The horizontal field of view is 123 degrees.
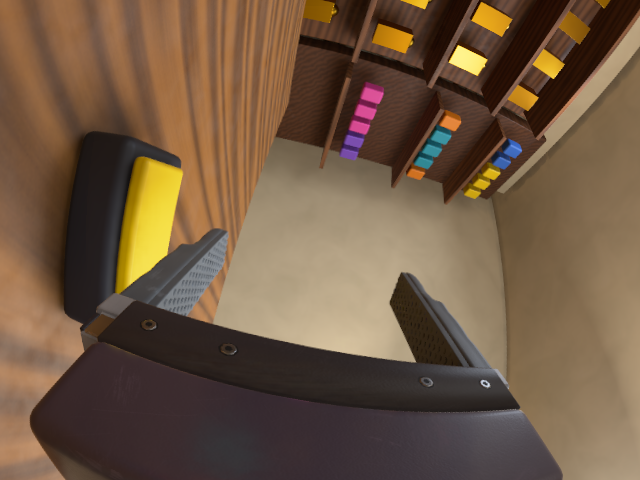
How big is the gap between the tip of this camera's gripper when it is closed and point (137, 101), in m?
0.192

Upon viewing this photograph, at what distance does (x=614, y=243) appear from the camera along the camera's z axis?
1.321 m

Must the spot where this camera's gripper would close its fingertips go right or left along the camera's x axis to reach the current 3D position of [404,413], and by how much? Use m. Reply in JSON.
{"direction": "right", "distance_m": 0.023}

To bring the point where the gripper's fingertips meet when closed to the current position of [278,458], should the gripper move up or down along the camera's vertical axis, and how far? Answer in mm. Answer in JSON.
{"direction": "down", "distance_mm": 17}

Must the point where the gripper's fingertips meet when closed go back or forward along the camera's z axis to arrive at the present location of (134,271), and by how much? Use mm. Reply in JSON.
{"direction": "back", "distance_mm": 23}

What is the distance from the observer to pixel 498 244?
107.13 inches

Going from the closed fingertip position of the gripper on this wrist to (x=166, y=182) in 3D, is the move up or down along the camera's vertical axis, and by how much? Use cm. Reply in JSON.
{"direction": "up", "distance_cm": 5.7}

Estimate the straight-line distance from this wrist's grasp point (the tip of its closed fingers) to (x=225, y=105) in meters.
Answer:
0.347

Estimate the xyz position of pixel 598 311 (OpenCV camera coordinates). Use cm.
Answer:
(189.4, 48.6, 135.4)

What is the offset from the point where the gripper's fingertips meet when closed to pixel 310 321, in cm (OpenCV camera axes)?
(-6.2, 55.6, 186.1)

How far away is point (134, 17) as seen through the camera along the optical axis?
14.0 cm

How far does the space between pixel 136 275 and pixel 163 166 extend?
0.073 metres

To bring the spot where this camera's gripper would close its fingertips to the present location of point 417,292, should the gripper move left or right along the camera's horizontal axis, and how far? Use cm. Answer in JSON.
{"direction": "right", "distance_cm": 5.9}

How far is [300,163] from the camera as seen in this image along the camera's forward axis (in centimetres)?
266.5

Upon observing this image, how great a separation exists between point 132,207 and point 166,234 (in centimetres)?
5.3

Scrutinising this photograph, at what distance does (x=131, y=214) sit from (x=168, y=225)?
51 millimetres

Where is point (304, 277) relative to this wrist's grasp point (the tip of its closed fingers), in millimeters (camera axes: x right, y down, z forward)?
(-110, 258, 2001)

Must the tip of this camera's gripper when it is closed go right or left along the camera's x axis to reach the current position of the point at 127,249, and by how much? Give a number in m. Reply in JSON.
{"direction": "left", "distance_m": 0.111}

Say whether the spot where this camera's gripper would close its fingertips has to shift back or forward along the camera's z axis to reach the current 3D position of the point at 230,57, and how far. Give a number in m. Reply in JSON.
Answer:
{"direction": "forward", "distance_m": 0.170}

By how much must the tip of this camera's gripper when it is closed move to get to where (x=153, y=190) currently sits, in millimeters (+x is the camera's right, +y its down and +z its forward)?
(-100, -50, -19)
